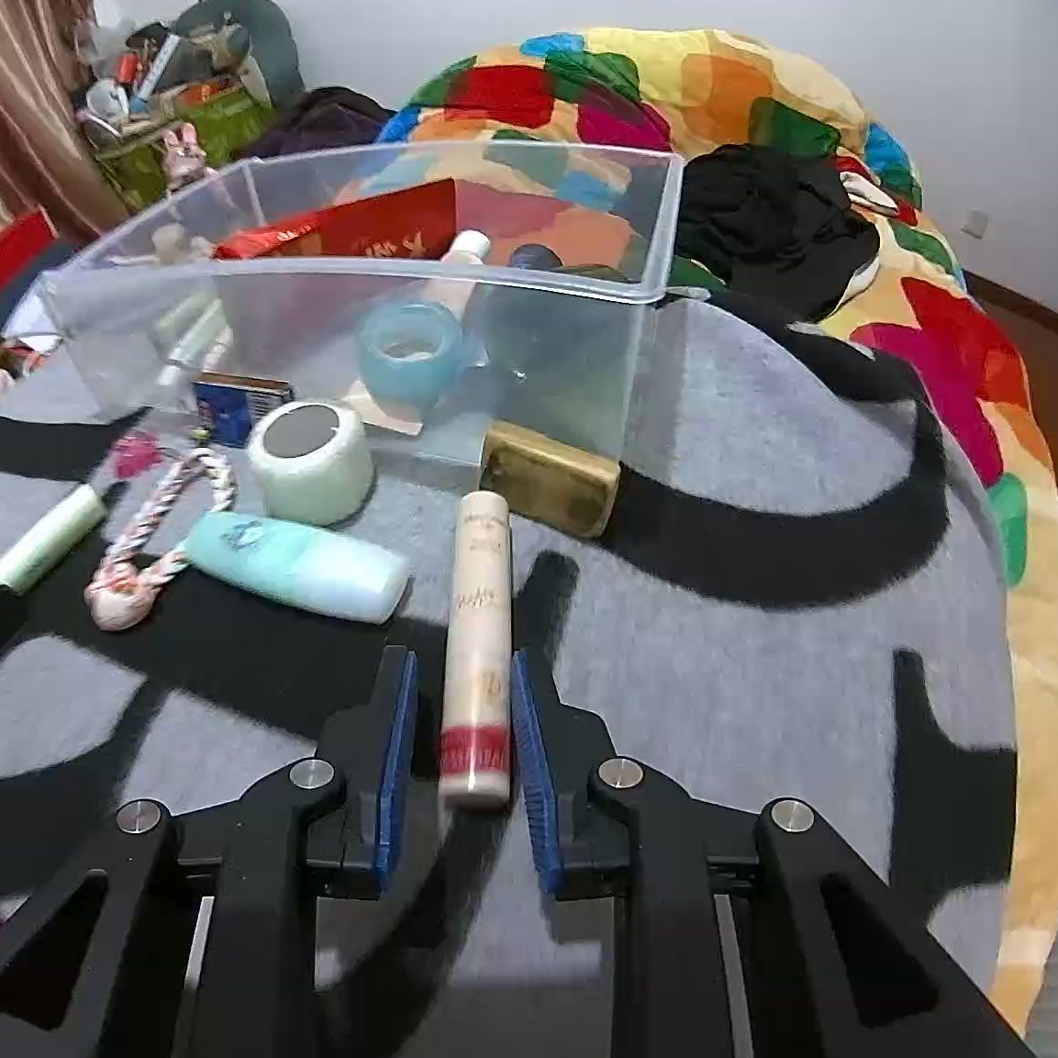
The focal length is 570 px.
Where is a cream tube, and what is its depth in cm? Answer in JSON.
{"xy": [473, 650], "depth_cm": 12.0}
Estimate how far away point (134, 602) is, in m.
0.152
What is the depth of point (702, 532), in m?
0.162
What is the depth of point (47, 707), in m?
0.137
